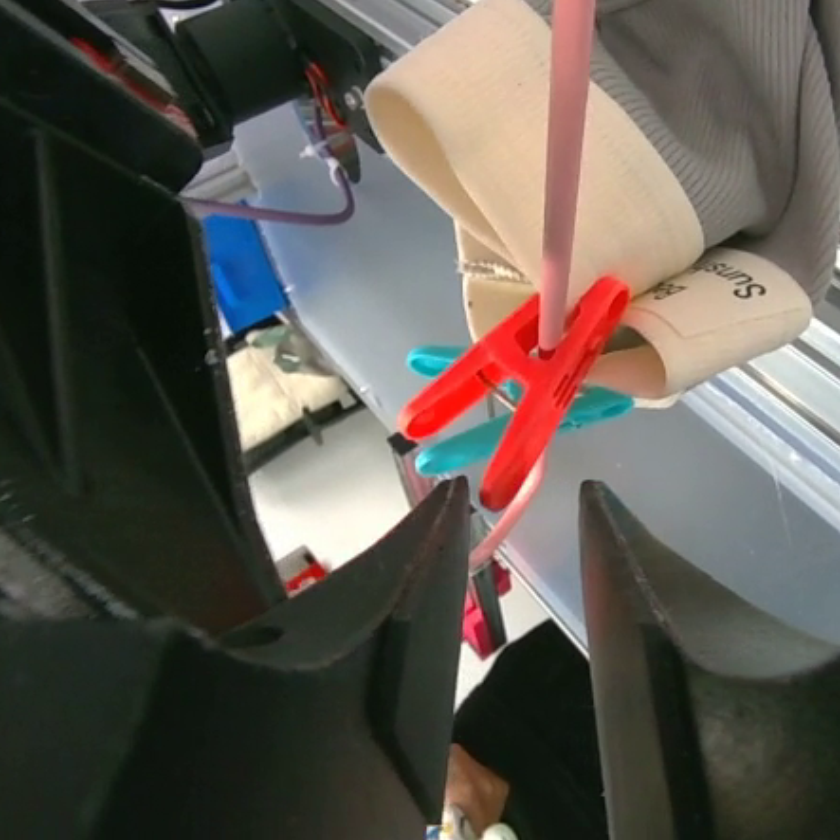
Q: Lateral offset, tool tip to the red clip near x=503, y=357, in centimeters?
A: 0.3 left
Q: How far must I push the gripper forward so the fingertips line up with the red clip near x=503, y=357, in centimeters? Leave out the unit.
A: 1.3
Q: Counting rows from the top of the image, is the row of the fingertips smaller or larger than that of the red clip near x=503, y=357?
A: larger
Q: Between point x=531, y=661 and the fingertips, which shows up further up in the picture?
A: the fingertips
